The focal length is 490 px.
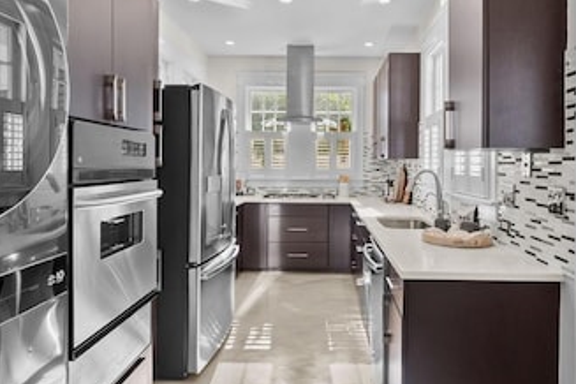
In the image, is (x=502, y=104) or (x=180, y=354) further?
(x=180, y=354)

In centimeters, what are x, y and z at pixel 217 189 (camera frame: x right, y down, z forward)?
(-44, -2, 316)

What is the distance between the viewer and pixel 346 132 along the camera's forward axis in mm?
6348

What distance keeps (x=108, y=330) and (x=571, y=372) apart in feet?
5.31

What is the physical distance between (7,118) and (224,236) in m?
2.56

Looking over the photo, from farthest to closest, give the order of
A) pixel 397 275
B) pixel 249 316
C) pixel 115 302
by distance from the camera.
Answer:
pixel 249 316, pixel 397 275, pixel 115 302

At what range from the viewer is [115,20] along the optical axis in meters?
1.66

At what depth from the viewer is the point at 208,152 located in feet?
9.67

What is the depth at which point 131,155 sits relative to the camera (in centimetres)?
176

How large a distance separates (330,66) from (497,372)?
5113mm

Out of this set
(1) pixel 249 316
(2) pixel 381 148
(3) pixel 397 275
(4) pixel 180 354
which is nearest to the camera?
(3) pixel 397 275

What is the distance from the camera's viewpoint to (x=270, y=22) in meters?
4.84

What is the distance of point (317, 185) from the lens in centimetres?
639

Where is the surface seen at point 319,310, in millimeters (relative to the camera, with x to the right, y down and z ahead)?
(290, 1019, 4212)

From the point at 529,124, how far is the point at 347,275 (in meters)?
3.90

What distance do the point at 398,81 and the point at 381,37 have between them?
91 centimetres

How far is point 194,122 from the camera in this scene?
2.79 metres

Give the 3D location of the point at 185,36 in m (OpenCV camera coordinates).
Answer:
(-1.10, -1.72, 5.37)

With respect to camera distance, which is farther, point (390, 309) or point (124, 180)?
point (390, 309)

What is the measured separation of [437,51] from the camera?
4004 millimetres

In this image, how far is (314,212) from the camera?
562cm

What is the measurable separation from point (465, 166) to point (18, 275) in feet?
9.30
